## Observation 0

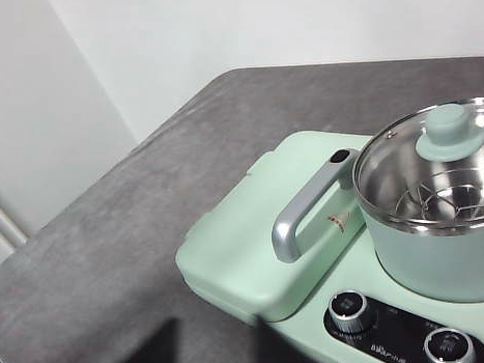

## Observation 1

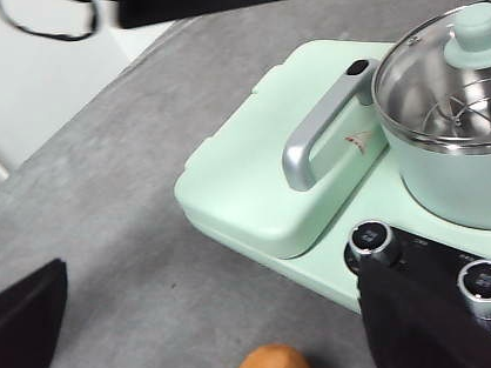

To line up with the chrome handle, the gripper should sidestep right.
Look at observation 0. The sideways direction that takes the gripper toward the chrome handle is right.
